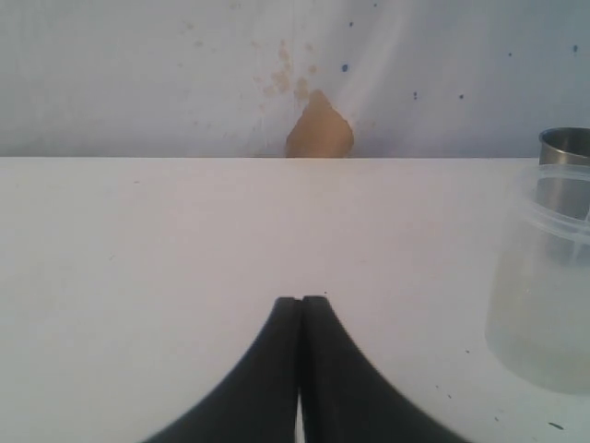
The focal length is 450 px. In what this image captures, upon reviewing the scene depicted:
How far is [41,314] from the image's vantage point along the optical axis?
0.403m

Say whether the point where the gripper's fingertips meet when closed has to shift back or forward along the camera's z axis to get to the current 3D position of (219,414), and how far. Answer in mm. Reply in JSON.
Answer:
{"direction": "back", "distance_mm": 52}

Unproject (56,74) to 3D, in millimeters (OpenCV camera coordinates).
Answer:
(-336, -180, 651)

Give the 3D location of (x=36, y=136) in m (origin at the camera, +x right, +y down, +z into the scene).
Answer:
(-0.397, -0.100, 0.708)

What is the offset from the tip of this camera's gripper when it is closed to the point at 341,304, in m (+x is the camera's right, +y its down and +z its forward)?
(0.041, 0.060, 0.286)

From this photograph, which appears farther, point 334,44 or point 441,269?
point 334,44

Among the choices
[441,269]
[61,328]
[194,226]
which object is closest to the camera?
[61,328]

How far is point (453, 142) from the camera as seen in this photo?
717 millimetres

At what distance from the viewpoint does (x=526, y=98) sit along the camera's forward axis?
0.666m

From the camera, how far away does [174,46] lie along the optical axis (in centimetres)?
62.2

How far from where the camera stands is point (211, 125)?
697 mm

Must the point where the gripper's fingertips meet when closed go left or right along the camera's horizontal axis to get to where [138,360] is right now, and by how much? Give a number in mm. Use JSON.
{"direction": "left", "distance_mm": 123}

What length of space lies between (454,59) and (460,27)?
0.044 m

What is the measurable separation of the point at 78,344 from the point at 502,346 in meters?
0.337

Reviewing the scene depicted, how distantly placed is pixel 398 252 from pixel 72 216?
378 millimetres

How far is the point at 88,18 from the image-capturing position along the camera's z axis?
60.2 cm

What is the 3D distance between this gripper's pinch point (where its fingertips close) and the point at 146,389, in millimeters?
265

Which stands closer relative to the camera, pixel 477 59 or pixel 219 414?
pixel 219 414

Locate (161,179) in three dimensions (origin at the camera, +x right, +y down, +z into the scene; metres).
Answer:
(-0.182, -0.030, 0.628)

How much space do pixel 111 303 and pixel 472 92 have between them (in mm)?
553

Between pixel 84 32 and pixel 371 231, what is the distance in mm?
461

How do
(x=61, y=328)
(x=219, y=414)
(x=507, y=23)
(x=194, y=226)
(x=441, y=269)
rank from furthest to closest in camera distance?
1. (x=507, y=23)
2. (x=194, y=226)
3. (x=441, y=269)
4. (x=61, y=328)
5. (x=219, y=414)

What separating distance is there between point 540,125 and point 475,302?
411 millimetres

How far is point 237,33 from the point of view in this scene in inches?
24.09

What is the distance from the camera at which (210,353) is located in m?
0.360

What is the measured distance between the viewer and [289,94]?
665mm

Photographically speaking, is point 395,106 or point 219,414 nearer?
point 219,414
